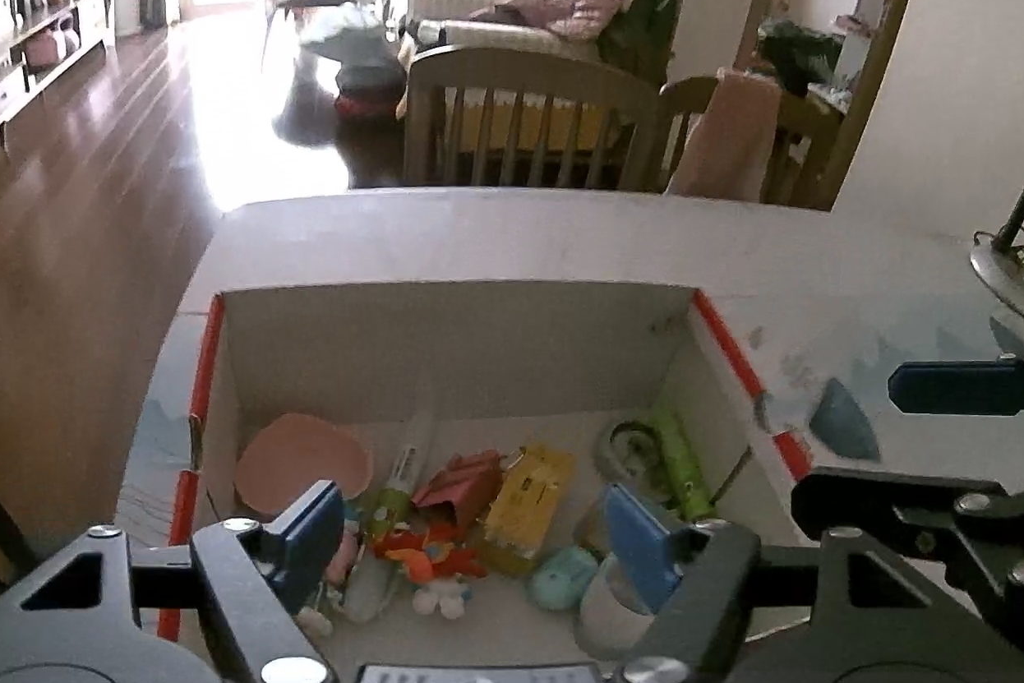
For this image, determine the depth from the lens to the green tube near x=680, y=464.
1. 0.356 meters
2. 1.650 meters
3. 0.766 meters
1
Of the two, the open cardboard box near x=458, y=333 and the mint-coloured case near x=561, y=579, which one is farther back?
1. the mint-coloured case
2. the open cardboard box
2
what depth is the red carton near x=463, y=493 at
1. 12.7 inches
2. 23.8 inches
1
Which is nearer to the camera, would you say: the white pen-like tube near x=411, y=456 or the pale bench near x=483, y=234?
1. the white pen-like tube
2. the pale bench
1
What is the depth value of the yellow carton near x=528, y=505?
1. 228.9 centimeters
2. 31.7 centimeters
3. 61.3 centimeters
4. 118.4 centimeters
2
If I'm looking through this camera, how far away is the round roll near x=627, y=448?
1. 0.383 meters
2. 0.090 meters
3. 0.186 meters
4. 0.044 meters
1
